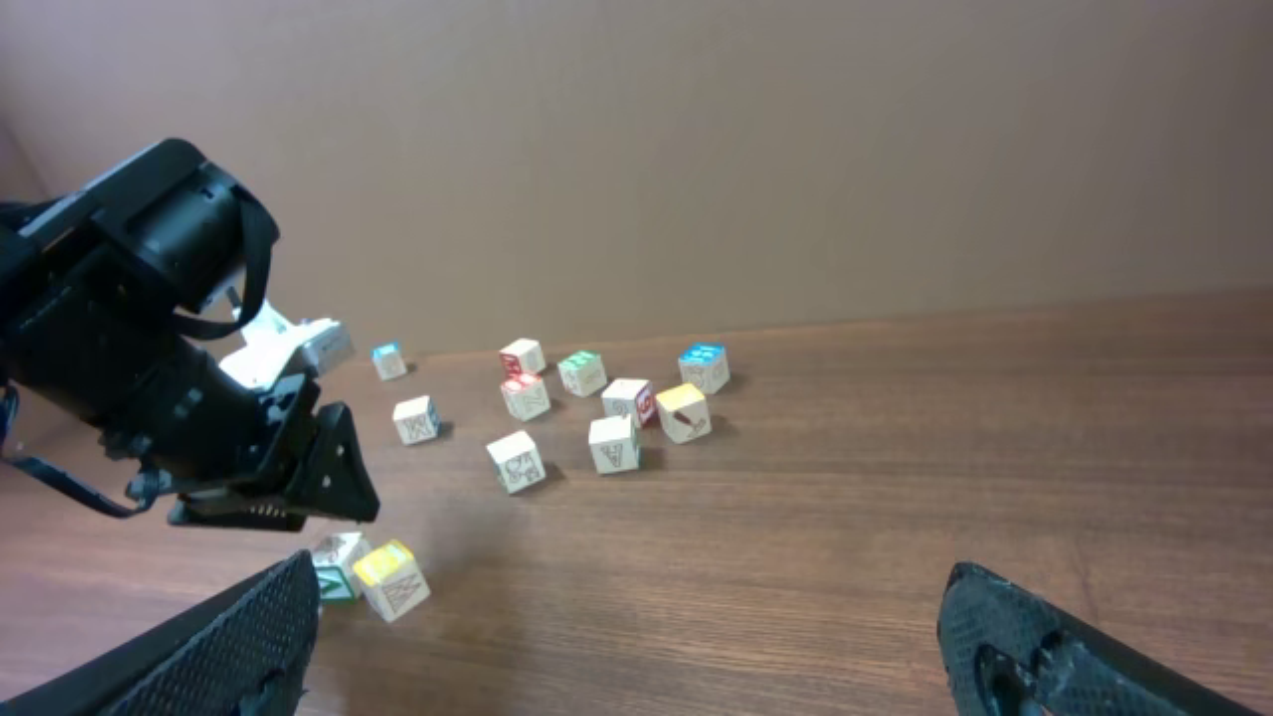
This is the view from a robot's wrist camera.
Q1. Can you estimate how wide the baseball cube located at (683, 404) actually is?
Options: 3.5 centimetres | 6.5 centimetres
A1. 3.5 centimetres

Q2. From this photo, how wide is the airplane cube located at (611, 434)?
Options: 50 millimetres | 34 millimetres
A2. 34 millimetres

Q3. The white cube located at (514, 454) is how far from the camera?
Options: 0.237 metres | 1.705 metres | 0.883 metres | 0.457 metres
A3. 0.457 metres

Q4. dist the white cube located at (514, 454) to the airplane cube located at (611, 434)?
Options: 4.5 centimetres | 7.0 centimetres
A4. 7.0 centimetres

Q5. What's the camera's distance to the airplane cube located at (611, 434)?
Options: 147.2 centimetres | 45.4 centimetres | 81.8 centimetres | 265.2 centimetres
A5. 45.4 centimetres

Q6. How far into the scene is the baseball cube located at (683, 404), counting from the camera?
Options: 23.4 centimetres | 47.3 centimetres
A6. 47.3 centimetres

